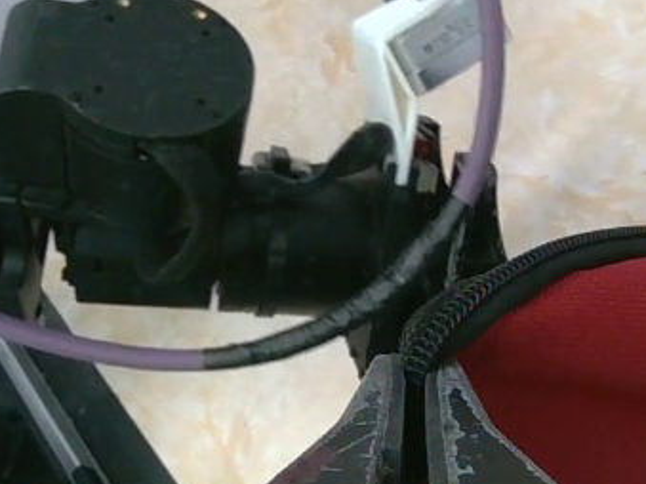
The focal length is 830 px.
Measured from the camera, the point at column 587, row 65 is 486 millimetres away.
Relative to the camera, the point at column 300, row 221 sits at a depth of 296 millimetres.
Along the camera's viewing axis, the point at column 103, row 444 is 527 millimetres out.
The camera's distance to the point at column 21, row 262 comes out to 275 millimetres.
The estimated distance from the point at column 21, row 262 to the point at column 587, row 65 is 349 millimetres.
